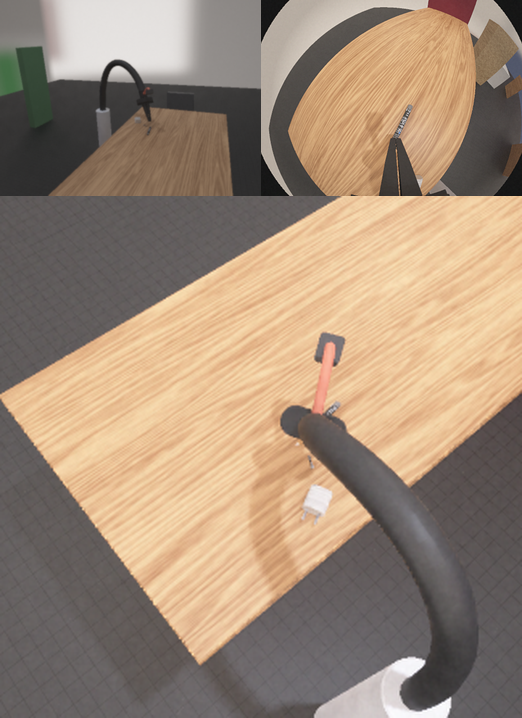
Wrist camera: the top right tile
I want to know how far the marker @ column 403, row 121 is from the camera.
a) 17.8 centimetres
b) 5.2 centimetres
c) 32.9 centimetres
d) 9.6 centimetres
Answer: a)
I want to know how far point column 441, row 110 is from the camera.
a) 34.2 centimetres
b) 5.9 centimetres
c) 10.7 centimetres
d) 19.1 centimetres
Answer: d)
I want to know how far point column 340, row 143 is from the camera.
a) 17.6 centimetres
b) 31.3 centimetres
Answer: a)
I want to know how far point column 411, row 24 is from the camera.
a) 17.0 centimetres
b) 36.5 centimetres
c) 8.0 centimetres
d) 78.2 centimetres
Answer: b)
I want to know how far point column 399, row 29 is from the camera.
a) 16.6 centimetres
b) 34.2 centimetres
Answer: b)
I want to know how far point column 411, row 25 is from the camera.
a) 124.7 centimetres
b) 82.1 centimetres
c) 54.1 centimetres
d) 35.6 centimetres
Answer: d)
